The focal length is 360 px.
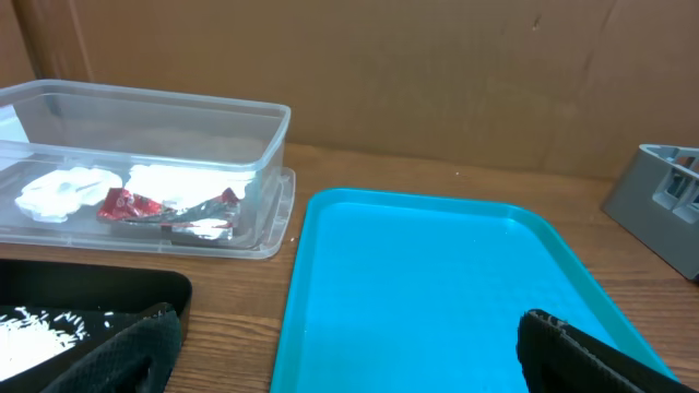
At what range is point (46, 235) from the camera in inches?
13.31

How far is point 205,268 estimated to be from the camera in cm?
33.7

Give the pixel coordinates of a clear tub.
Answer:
(270, 164)

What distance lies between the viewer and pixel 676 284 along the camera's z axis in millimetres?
397

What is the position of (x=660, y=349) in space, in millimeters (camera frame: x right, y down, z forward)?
(274, 135, 312)

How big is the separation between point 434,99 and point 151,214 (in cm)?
44.1

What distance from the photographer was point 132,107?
1.481 feet

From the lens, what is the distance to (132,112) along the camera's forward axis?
0.456m

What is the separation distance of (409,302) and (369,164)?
29.9 cm

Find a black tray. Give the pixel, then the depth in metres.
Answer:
(104, 294), 0.273 metres

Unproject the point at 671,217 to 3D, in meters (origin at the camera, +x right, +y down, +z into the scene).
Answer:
(0.398, 0.025, 0.437)

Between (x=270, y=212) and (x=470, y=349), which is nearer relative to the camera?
(x=470, y=349)

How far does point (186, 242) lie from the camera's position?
0.347m

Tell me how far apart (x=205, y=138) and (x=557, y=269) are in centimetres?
46.2

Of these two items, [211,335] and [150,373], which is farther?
[211,335]

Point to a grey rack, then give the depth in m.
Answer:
(661, 202), 0.450 m

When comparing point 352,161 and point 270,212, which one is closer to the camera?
point 270,212

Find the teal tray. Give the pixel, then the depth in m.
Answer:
[437,274], 0.365 m

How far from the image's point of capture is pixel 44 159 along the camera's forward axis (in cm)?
29.6

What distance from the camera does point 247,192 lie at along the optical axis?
0.319 metres

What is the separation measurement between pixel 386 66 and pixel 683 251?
455mm

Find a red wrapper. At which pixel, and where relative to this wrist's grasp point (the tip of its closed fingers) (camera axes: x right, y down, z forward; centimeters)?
(129,205), offset (-20.3, -2.6, 22.8)
